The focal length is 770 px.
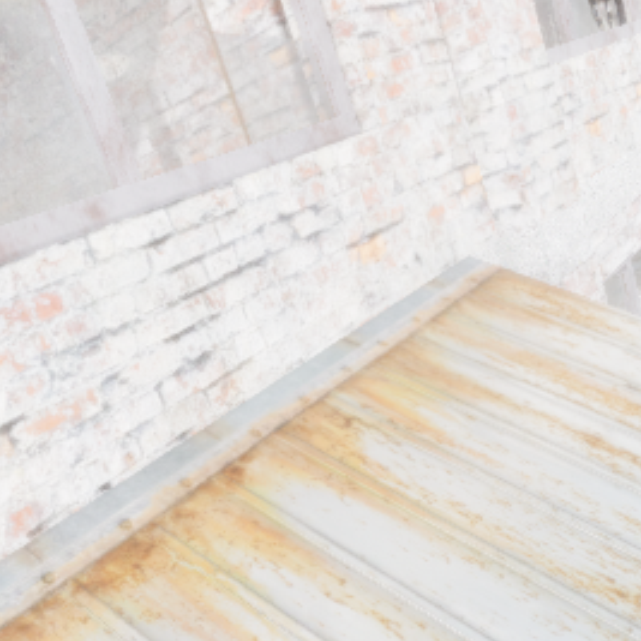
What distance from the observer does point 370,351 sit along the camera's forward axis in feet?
9.65

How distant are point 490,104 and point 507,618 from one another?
262 centimetres

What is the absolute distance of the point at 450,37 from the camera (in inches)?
152

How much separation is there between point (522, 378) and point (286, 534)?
1.23 meters

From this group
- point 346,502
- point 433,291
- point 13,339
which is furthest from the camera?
point 433,291

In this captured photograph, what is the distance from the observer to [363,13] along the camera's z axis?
11.2 feet

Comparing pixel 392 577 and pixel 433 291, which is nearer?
pixel 392 577

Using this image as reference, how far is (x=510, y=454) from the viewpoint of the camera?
2.49 meters

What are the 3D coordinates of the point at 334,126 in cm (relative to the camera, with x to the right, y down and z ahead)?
(4, -79, 334)

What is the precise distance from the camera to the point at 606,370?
302 cm

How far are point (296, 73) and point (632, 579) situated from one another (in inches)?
114

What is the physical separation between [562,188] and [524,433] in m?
1.98

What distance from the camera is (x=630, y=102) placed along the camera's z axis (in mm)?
5679

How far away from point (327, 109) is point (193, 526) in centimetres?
203

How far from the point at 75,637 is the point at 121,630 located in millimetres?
106

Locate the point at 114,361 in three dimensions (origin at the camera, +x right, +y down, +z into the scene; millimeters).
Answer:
(-610, 127, 2193)

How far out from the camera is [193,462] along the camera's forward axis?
2.26m

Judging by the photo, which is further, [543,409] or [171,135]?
[171,135]

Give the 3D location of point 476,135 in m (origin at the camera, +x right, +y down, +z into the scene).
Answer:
(0.73, -0.86, 3.94)

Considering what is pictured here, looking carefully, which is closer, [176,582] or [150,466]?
[176,582]

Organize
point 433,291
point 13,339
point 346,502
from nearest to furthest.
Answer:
point 13,339 → point 346,502 → point 433,291

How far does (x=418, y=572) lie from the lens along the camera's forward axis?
200 cm

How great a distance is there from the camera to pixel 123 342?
223 centimetres
